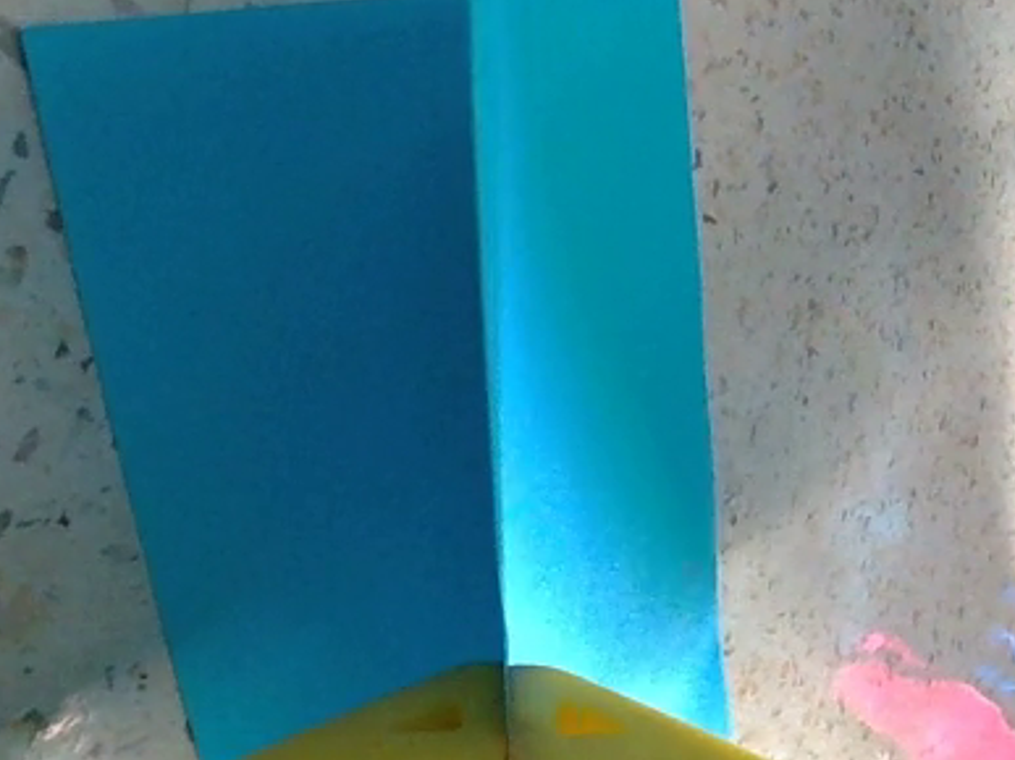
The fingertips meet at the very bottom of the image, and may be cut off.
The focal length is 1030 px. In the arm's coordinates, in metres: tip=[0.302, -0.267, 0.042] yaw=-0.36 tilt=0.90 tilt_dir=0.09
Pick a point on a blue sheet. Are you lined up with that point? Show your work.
Blue sheet: pixel (297, 187)
Spot straight below the gripper: (303, 635)
Offset right in the image ≈ 0.001 m
Offset up in the image ≈ 0.048 m
Image right, in the arm's axes = (cos(yaw), sin(yaw)) = (cos(-0.36), sin(-0.36)) = (0.936, -0.352)
Image up, in the arm's axes = (-sin(yaw), cos(yaw)) = (0.352, 0.936)
Move = offset right × image right + offset up × image up = 0.001 × (0.936, -0.352) + 0.048 × (0.352, 0.936) = (0.018, 0.045) m
New position = tip + move = (0.302, -0.267) + (0.018, 0.045) = (0.320, -0.222) m
Distance to move = √(0.018² + 0.045²) = 0.048 m
Lined up (within 0.02 m)? 0.048 ≥ 0.02, so no
